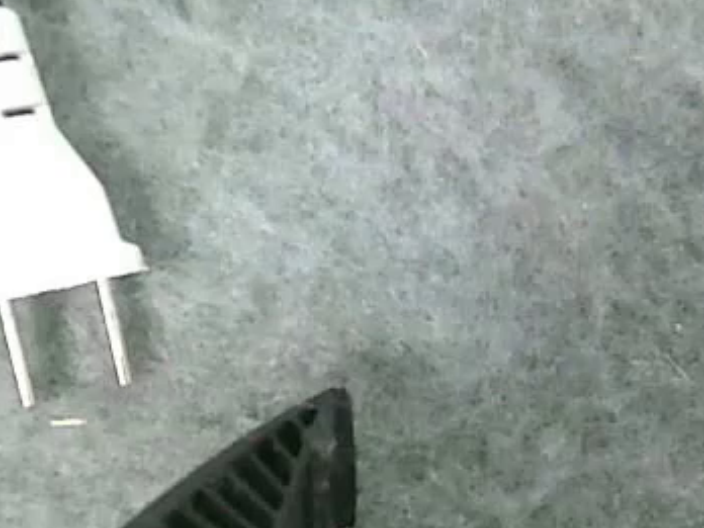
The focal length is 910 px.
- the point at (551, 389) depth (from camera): 146 millimeters.
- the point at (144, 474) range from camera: 136 millimeters.
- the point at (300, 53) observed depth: 150 millimeters.
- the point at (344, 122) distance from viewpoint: 148 millimeters.
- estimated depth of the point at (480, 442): 143 millimeters.
